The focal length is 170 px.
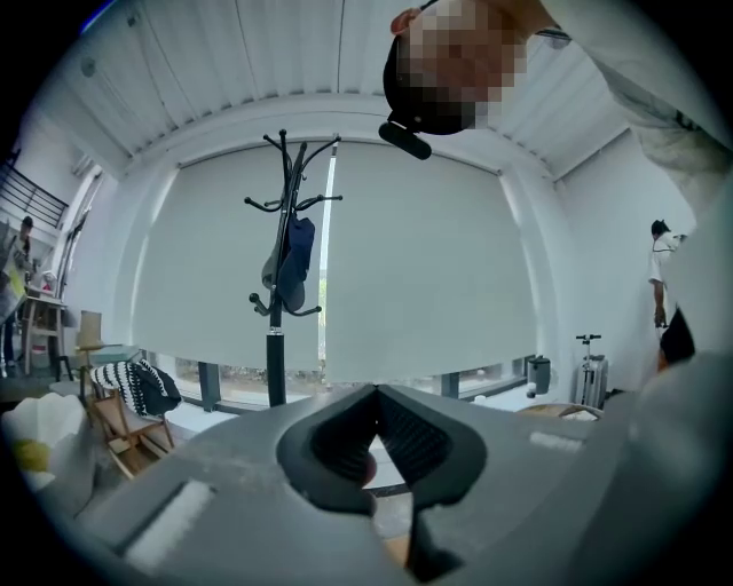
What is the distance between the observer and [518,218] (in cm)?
125.1

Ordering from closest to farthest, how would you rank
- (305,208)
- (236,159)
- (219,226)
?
(305,208) < (219,226) < (236,159)

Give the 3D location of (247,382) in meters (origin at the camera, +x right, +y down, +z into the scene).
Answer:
(-0.819, 0.588, 0.964)

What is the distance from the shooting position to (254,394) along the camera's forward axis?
95.7 centimetres

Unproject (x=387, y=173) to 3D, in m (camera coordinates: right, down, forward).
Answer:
(0.151, -0.961, 1.167)

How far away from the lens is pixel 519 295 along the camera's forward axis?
1141 millimetres

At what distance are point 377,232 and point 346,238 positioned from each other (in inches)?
7.98

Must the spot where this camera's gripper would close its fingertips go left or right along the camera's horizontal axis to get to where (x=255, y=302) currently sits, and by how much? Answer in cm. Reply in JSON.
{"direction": "left", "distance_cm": 24.7}

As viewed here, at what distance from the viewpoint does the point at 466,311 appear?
41.57 inches

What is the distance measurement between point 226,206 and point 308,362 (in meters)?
1.266

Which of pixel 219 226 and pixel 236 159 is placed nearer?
pixel 219 226

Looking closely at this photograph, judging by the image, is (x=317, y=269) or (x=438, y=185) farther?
(x=438, y=185)

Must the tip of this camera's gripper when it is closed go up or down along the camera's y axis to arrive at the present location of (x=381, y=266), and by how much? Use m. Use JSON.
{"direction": "up", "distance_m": 0.241}

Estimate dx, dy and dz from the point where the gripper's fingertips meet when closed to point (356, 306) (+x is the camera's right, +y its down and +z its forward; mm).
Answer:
(-74, 0, 869)

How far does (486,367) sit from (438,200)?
141.1 cm

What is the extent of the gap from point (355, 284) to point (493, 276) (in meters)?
1.026

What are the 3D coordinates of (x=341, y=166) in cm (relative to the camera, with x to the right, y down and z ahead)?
(-20.3, -100.4, 113.2)

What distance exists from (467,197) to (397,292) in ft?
3.554

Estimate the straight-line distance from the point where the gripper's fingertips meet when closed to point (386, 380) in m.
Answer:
0.927

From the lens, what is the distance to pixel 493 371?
1220mm

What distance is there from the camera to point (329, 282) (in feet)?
3.224

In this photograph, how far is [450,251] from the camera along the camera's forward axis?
3.656ft

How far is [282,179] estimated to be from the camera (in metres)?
1.060

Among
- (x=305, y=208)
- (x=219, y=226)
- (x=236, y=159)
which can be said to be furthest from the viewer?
(x=236, y=159)

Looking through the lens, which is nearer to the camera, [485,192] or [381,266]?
[381,266]

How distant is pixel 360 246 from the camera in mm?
1040

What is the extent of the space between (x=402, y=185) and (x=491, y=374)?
1.706 m
